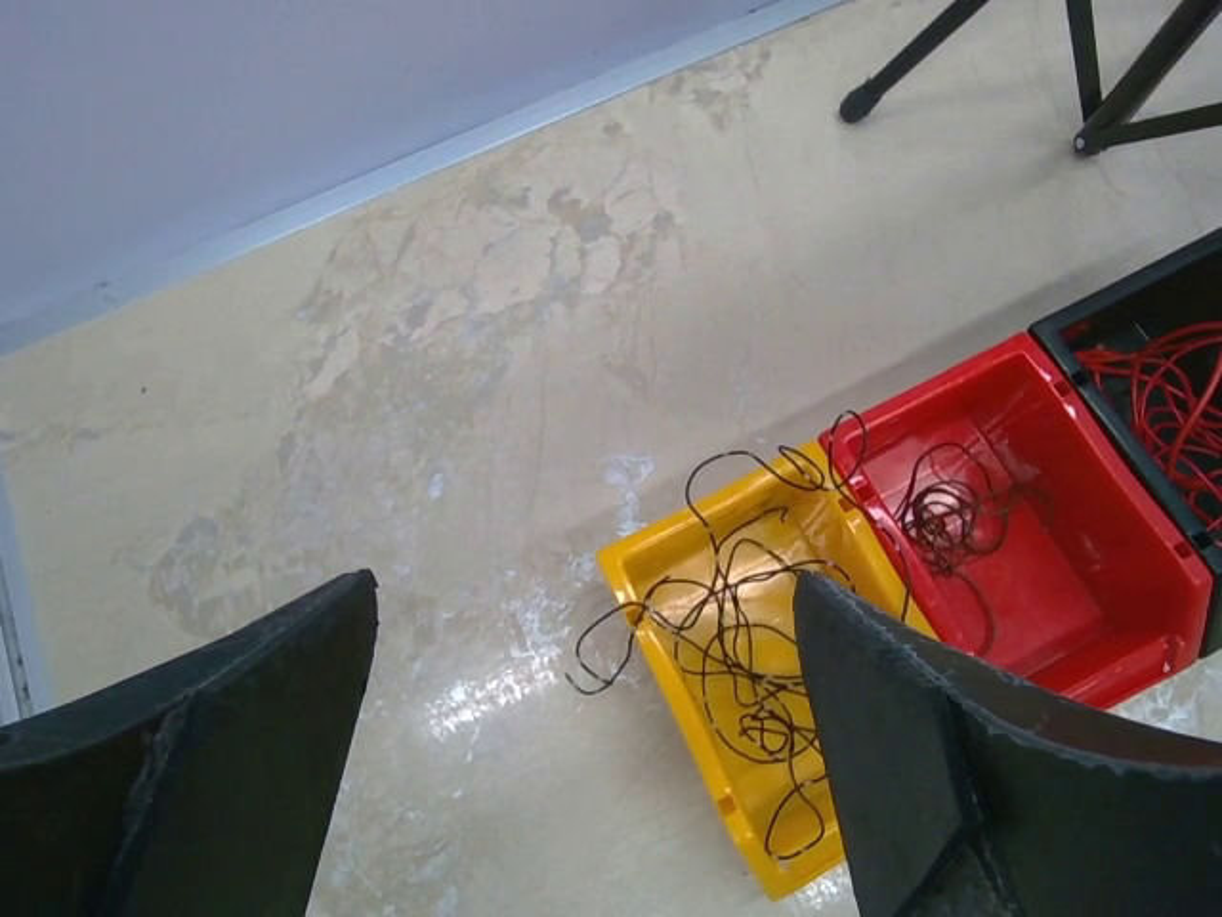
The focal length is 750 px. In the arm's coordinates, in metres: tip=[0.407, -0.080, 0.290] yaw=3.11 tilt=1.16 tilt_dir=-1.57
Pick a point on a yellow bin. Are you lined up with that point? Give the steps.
Yellow bin: pixel (821, 526)
Going straight down, the gripper lands at: (642, 664)
Gap right in the image: about 0.094 m
Gap up in the image: about 0.065 m
Image right, in the arm's axes = (cos(yaw), sin(yaw)) = (cos(3.11), sin(3.11)) = (-1.000, 0.032)
Image up, in the arm's axes = (-sin(yaw), cos(yaw)) = (-0.032, -1.000)
Move = gap right * image right + gap up * image up = 0.094 * (-1.000, 0.032) + 0.065 * (-0.032, -1.000) = (-0.096, -0.062) m
New position = tip + move = (0.407, -0.080) + (-0.096, -0.062) = (0.311, -0.142) m
Length of the move = sqrt((-0.096)^2 + (-0.062)^2) = 0.114 m
Lined up (within 0.02 m)? 0.114 >= 0.02, so no
